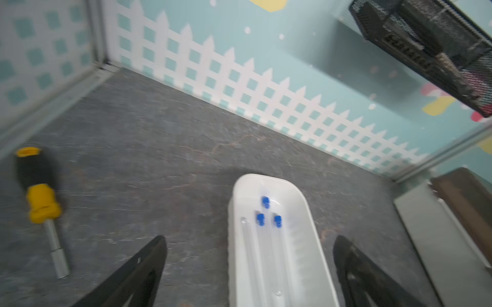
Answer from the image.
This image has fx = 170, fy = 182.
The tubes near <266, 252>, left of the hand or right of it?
right
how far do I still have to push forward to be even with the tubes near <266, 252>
14.2 cm
